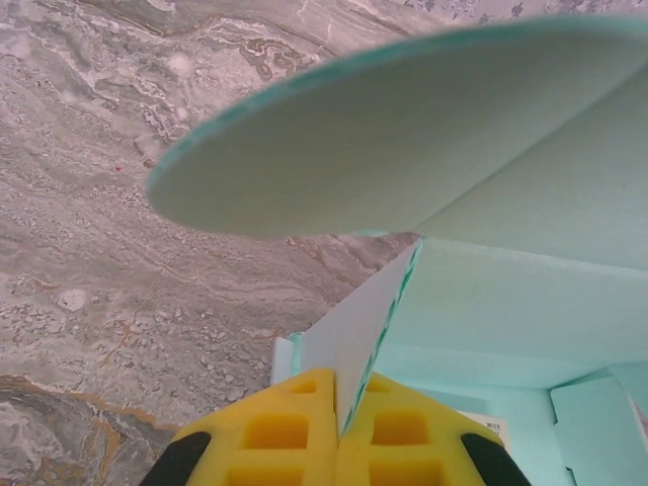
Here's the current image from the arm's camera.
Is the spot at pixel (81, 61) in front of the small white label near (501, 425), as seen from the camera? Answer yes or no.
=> No
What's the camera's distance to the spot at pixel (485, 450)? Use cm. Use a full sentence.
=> The spot at pixel (485, 450) is at a depth of 5.8 centimeters.
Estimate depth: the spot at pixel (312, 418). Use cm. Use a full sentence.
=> The camera is separated from the spot at pixel (312, 418) by 6.8 centimeters.
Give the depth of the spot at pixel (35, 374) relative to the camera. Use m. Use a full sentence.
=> The estimated depth of the spot at pixel (35, 374) from the camera is 0.156 meters.
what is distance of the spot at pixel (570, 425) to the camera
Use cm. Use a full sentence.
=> The spot at pixel (570, 425) has a depth from the camera of 18.7 centimeters.
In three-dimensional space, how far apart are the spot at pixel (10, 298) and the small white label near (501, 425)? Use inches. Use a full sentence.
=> The spot at pixel (10, 298) and the small white label near (501, 425) are 9.0 inches apart.
